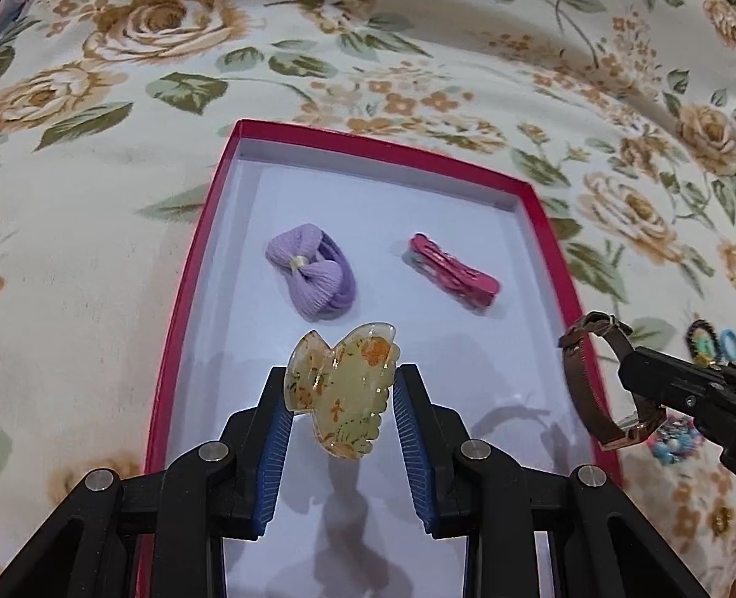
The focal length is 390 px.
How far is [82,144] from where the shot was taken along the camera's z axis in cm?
23.0

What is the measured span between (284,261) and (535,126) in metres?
0.328

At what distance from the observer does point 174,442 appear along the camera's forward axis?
0.450 ft

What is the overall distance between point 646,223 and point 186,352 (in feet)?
1.405

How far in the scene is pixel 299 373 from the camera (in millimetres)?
109

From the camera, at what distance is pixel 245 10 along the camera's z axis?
1.074ft

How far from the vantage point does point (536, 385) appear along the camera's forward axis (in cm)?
20.8

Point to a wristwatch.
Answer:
(585, 383)

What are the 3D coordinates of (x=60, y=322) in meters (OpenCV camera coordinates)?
(-0.164, 0.015, 0.162)

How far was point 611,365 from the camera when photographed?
0.231m

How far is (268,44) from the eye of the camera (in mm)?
332

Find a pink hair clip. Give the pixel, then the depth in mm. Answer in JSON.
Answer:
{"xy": [453, 272], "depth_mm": 219}

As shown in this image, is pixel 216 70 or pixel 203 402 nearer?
pixel 203 402

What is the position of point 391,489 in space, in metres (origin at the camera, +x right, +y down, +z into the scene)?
(0.011, 0.084, 0.159)

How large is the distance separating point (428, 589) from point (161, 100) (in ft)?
1.277

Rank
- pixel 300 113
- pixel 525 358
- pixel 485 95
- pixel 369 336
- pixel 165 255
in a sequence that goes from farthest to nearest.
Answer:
pixel 485 95, pixel 300 113, pixel 525 358, pixel 165 255, pixel 369 336

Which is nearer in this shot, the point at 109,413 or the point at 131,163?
the point at 109,413

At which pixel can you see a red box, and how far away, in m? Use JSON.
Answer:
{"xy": [186, 287], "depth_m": 0.153}

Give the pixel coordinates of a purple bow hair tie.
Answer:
[312,275]

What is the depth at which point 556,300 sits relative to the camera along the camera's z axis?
231mm

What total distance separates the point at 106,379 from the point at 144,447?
0.131 feet
